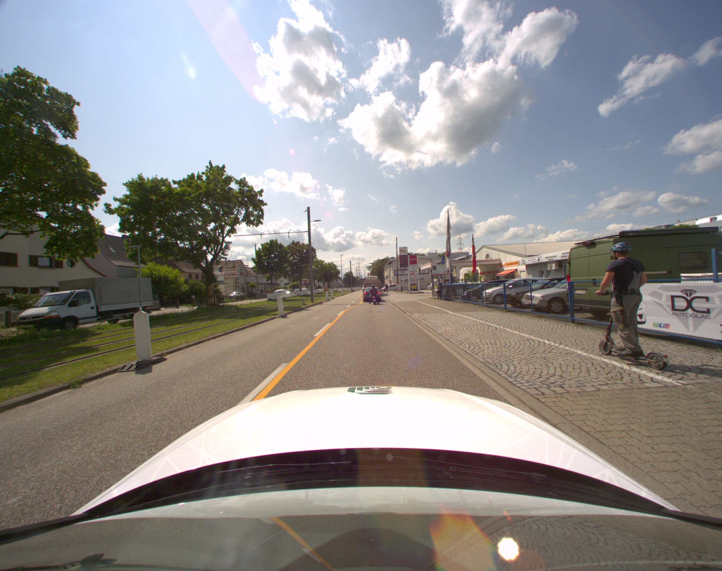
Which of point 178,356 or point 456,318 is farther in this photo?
point 456,318

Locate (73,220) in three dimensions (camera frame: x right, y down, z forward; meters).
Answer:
(-14.11, -3.01, 13.01)

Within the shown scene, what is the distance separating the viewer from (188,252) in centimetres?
2535

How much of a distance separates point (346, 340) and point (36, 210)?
51.2ft

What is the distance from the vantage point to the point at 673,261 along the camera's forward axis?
25.0 feet

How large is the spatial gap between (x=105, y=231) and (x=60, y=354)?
1075 centimetres

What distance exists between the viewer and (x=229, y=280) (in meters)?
66.5

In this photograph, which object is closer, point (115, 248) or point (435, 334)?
point (435, 334)

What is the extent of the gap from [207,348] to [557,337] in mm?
9065

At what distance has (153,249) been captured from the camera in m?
22.6

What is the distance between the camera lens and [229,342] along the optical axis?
27.0ft

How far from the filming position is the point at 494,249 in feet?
160

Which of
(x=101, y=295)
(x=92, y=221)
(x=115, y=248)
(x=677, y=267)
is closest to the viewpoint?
(x=677, y=267)

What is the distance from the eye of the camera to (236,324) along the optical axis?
12921 millimetres

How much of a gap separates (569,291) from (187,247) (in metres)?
32.0

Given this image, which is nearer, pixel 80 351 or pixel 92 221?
pixel 80 351

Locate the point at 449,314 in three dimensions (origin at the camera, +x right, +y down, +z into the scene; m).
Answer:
(3.86, 1.39, 12.51)

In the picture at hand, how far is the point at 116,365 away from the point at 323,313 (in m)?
10.7

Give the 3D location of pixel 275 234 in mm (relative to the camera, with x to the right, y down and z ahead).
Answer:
(-9768, -5235, 28964)

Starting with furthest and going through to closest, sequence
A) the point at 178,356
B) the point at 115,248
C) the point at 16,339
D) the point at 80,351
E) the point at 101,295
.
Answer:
1. the point at 115,248
2. the point at 101,295
3. the point at 16,339
4. the point at 80,351
5. the point at 178,356

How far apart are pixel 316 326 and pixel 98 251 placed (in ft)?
46.7

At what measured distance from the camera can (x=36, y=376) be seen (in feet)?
18.1

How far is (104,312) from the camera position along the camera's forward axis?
1529cm
